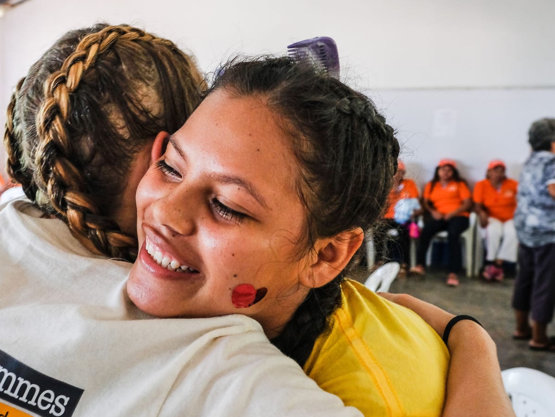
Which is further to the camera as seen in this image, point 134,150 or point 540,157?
point 540,157

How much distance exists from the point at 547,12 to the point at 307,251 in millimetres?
7356

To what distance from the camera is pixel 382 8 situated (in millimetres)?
7285

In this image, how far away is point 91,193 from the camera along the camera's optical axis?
0.85 m

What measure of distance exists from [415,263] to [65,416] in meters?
6.49

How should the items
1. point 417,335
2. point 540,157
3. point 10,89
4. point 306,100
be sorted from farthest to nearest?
point 10,89 → point 540,157 → point 417,335 → point 306,100

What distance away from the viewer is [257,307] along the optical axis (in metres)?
0.79

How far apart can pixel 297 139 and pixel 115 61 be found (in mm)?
333

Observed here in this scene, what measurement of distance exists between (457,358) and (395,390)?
237 millimetres

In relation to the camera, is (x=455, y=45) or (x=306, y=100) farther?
(x=455, y=45)

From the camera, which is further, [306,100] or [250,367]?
[306,100]

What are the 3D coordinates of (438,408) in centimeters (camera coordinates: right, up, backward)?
(23, -29, -81)

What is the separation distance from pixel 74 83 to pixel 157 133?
151 millimetres

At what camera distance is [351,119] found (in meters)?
0.79

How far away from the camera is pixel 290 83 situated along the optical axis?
775mm

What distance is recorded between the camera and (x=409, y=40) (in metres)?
7.26

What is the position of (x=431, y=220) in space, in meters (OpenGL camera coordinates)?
(1.84, -0.14, -6.78)

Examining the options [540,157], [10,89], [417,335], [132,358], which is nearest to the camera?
[132,358]

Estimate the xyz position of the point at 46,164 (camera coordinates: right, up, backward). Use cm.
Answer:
(-36, 7, -81)

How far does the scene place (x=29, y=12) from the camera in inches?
334

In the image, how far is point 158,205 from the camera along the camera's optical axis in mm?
726

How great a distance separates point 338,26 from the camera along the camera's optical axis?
24.4 feet

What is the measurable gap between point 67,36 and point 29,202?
316 millimetres
